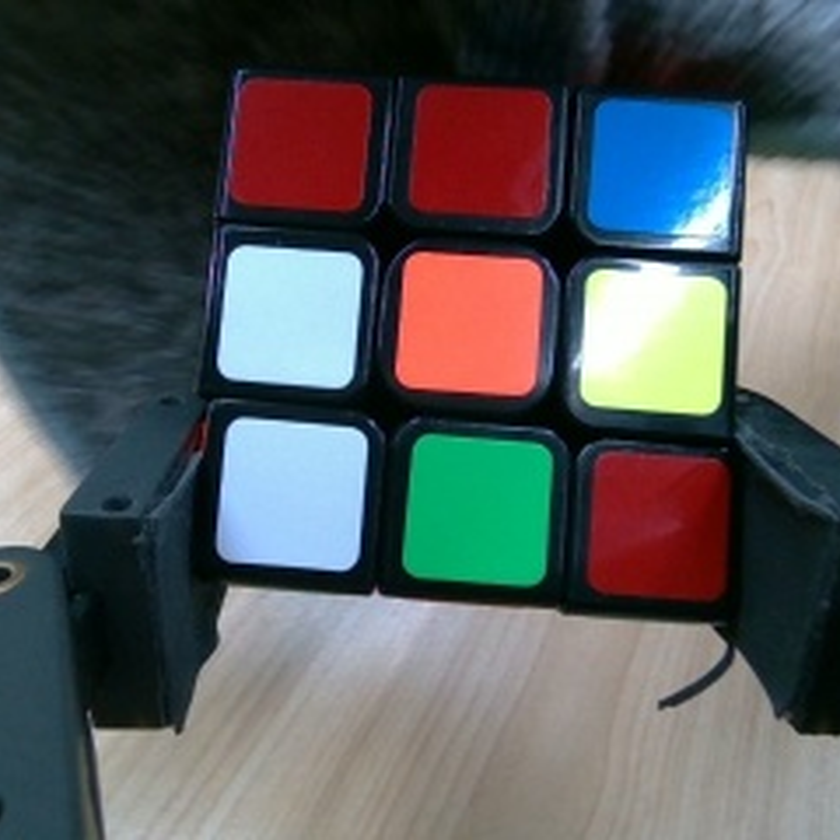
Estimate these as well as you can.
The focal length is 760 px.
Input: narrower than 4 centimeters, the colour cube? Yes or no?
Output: No.
